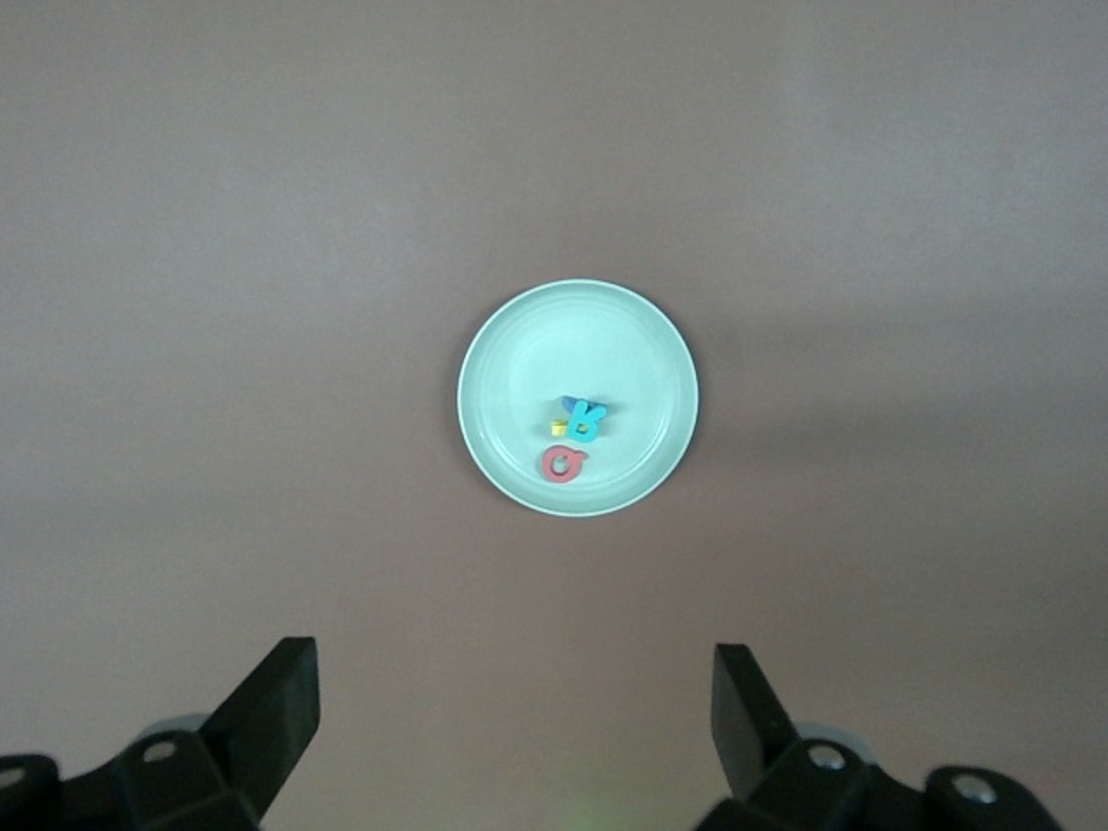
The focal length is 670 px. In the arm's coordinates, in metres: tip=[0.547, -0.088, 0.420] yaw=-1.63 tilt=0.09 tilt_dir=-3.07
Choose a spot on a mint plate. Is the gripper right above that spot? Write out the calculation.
Mint plate: at (511, 347)
Going straight down, the gripper lands at: (541, 409)
Offset right in the image ≈ -0.024 m
Offset up in the image ≈ 0.055 m
Image right, in the arm's axes = (cos(yaw), sin(yaw)) = (cos(-1.63), sin(-1.63)) = (-0.059, -0.998)
Image up, in the arm's axes = (-sin(yaw), cos(yaw)) = (0.998, -0.059)
Move = offset right × image right + offset up × image up = -0.024 × (-0.059, -0.998) + 0.055 × (0.998, -0.059) = (0.056, 0.021) m
New position = tip + move = (0.547, -0.088) + (0.056, 0.021) = (0.603, -0.067) m
Length of the move = √(0.056² + 0.021²) = 0.060 m
Lined up (within 0.02 m)? 0.060 ≥ 0.02, so no
